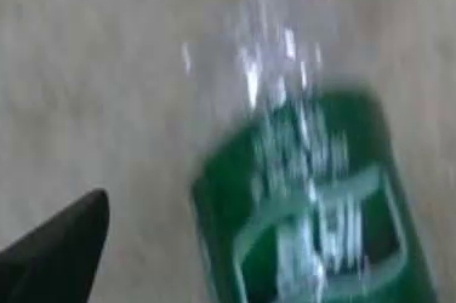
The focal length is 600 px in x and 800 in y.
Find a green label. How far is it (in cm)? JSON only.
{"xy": [314, 264], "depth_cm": 13.5}
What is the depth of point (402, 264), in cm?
14.5
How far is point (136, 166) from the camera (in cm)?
21.3
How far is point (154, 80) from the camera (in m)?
0.22
